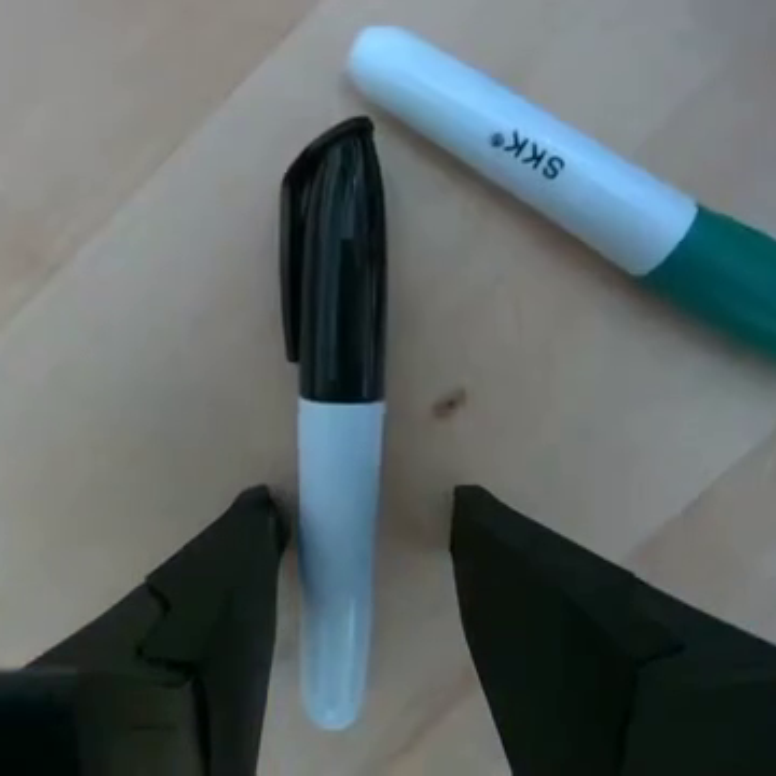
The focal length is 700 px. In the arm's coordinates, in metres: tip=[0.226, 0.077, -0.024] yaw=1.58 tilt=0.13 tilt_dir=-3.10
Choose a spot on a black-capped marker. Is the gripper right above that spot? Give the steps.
Black-capped marker: at (333, 399)
Where the gripper would land: (354, 516)
Offset right in the image ≈ -0.005 m
Offset up in the image ≈ 0.022 m
Image right, in the arm's axes = (cos(yaw), sin(yaw)) = (cos(1.58), sin(1.58)) = (-0.009, 1.000)
Image up, in the arm's axes = (-sin(yaw), cos(yaw)) = (-1.000, -0.009)
Move = offset right * image right + offset up * image up = -0.005 * (-0.009, 1.000) + 0.022 * (-1.000, -0.009) = (-0.022, -0.005) m
Goal = tip + move = (0.226, 0.077) + (-0.022, -0.005) = (0.204, 0.072) m
Distance to move = sqrt((-0.022)^2 + (-0.005)^2) = 0.023 m
Lined up (within 0.02 m)? 0.023 >= 0.02, so no
